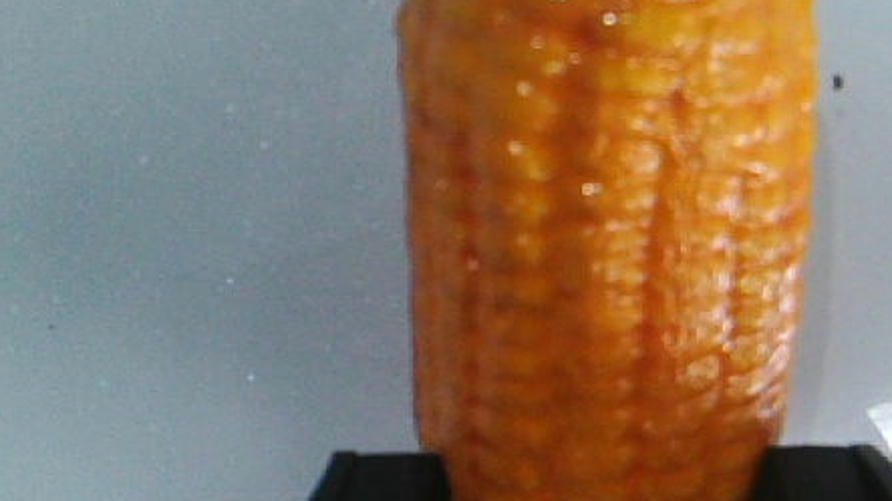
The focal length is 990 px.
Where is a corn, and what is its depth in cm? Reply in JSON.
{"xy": [615, 200], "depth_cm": 8.8}
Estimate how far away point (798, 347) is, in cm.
13.9
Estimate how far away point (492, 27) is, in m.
0.09
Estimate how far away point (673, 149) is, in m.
0.09
